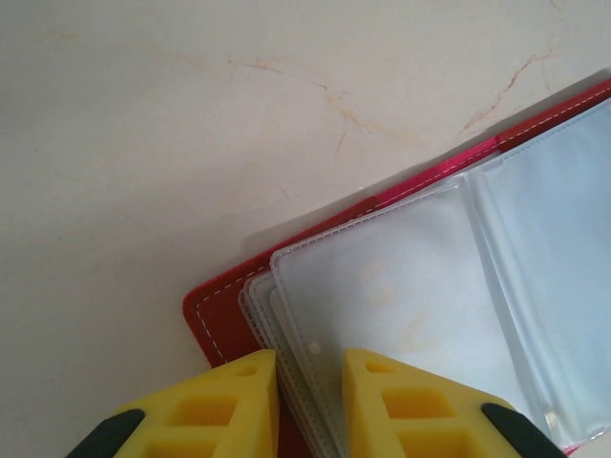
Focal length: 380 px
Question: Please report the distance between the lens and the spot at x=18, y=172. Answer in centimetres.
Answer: Roughly 8.2 centimetres.

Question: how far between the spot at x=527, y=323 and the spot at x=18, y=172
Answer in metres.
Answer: Around 0.142 metres, point to point.

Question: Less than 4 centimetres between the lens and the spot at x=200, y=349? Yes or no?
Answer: No

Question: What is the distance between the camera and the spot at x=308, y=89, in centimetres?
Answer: Estimated at 10.0 centimetres.

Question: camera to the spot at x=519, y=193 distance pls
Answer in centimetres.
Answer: 11.7 centimetres from the camera.

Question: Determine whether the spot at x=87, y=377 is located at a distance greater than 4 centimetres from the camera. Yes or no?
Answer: Yes

